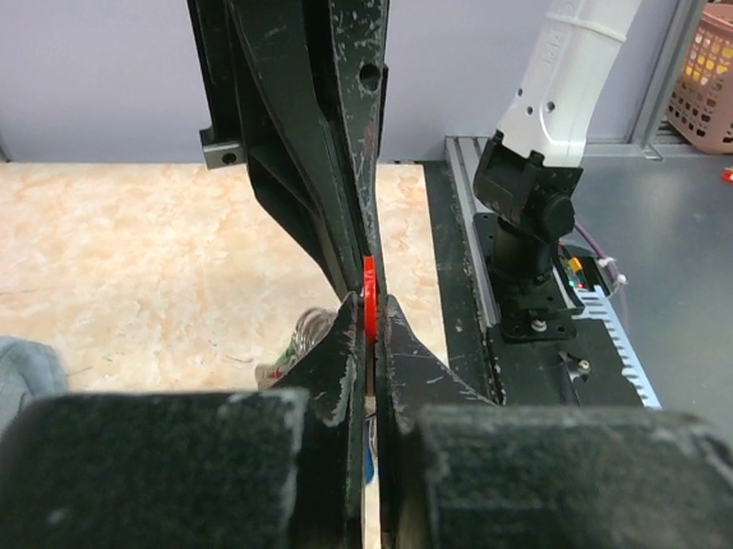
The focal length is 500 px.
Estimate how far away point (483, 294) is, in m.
0.512
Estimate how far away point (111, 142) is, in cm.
79.2
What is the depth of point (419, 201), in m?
0.655
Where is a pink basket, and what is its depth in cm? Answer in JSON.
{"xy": [719, 107], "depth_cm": 68.6}
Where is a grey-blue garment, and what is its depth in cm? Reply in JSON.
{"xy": [1, 370], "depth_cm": 40.8}
